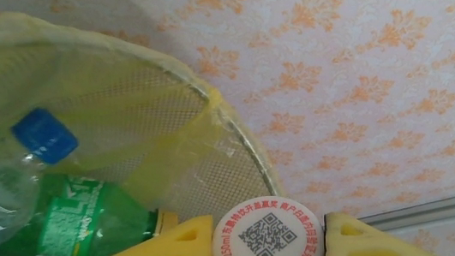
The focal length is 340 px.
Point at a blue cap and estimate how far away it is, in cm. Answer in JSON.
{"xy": [43, 134], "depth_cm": 19.0}
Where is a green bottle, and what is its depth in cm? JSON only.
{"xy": [77, 224], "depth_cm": 23.2}
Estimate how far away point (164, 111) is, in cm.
22.5
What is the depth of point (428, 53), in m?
0.367
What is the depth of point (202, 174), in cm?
26.5
